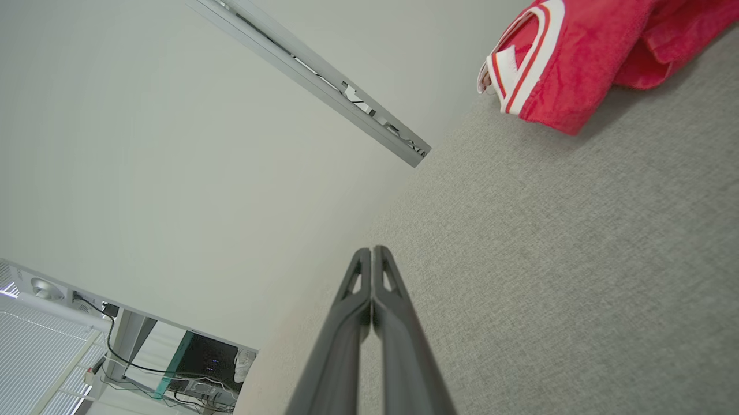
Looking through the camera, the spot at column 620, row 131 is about 16.4 centimeters away.
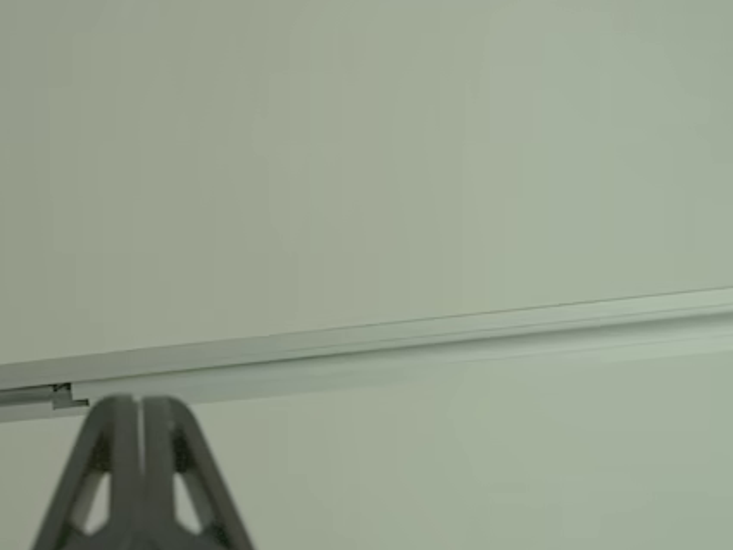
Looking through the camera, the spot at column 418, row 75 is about 64.7 centimeters away.
